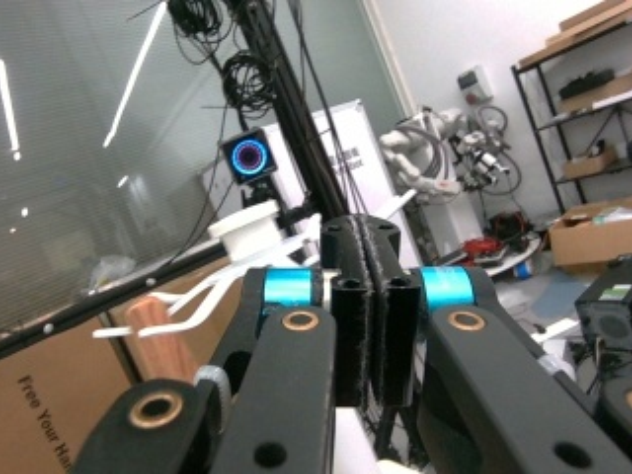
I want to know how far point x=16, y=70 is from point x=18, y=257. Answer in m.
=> 1.07
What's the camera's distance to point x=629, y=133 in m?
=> 2.61
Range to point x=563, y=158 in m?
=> 2.89
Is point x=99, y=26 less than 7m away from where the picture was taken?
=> yes
